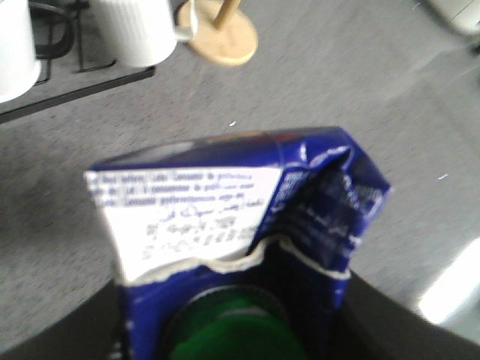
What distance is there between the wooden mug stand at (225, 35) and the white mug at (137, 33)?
231 millimeters.
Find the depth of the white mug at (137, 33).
377 millimeters.
